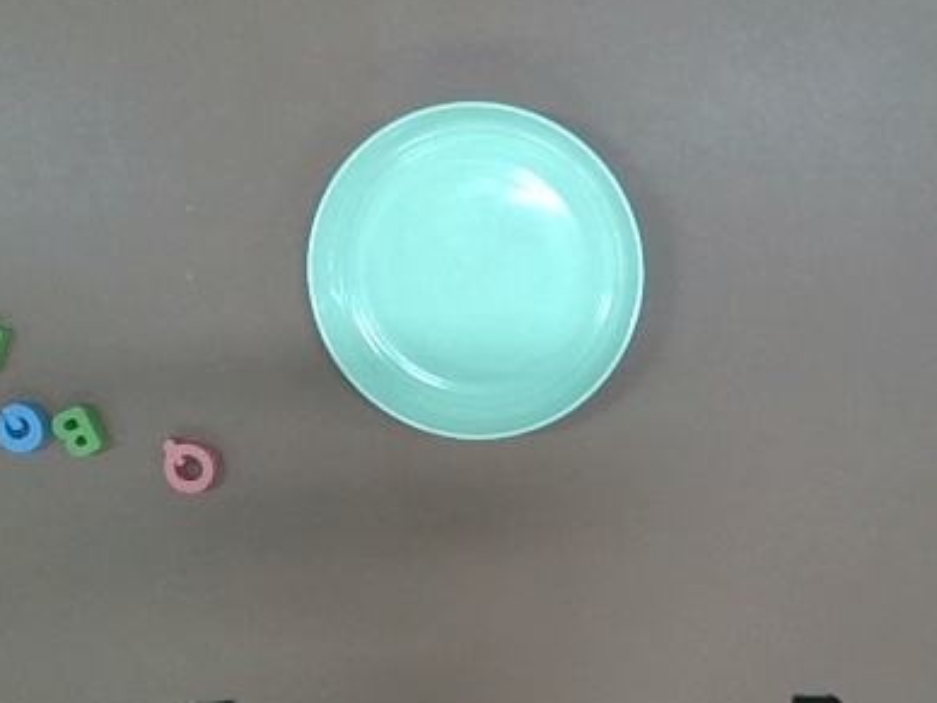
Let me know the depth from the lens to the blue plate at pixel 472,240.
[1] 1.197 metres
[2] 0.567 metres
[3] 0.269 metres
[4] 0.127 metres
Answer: 2
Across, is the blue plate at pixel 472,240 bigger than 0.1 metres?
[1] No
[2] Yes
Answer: 2
